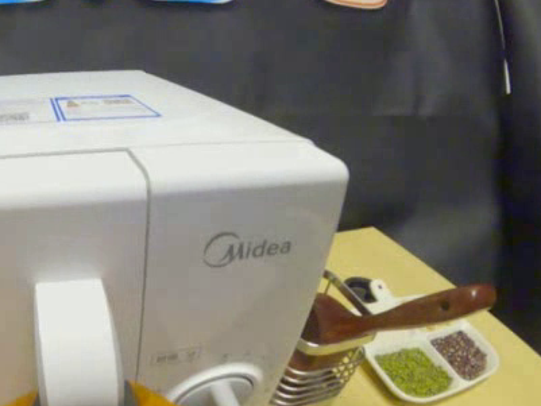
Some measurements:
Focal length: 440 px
range the surface at (49, 60) to the surface at (277, 207):
17.1 inches.
the surface at (278, 356) to the surface at (329, 194) straight line:
3.5 inches.
additional distance the surface at (49, 60) beyond the surface at (277, 207):
11.6 inches.
viewer distance to the surface at (220, 82):
21.9 inches.
camera range to the surface at (416, 211):
29.8 inches.
range offset the surface at (329, 194) behind the surface at (54, 205):
1.9 inches.
